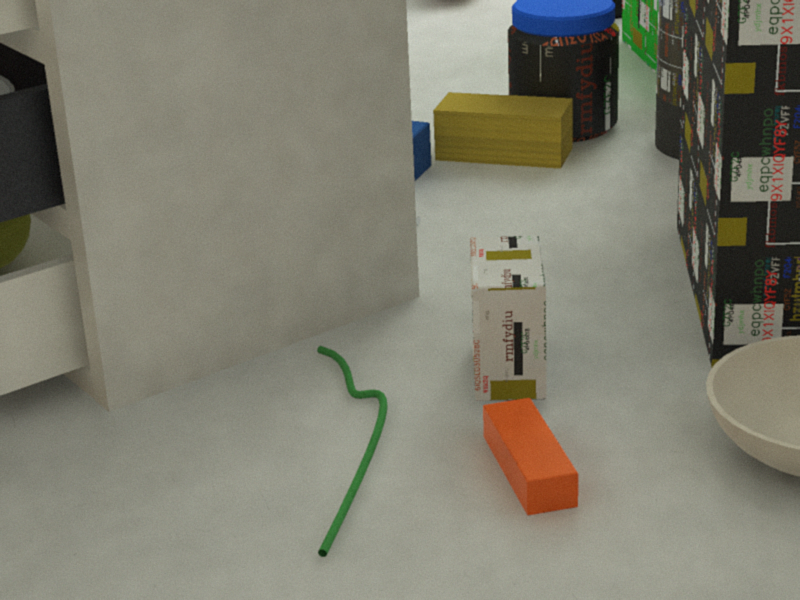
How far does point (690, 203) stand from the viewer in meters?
0.933

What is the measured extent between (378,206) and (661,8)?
31.9 centimetres

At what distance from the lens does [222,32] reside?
0.797m

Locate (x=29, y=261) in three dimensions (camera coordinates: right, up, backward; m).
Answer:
(-0.228, 0.024, -0.965)

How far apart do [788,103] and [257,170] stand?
277mm

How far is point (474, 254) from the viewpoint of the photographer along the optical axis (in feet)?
2.723

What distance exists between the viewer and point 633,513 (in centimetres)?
72.3

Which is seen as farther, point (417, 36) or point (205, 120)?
point (417, 36)

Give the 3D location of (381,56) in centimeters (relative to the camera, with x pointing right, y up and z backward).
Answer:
(-1.0, 13.4, -86.3)

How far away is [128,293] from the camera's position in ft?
2.670

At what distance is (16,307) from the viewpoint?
2.649 ft

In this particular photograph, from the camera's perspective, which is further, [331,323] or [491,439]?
[331,323]

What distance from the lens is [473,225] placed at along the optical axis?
103.4 cm

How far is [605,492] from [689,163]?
27.2 centimetres

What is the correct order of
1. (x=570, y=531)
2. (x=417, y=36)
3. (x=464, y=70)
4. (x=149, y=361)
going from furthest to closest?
(x=417, y=36) → (x=464, y=70) → (x=149, y=361) → (x=570, y=531)

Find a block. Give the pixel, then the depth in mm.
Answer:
(530,456), 735 mm

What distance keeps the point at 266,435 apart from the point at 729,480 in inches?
9.15

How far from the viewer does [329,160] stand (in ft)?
2.838
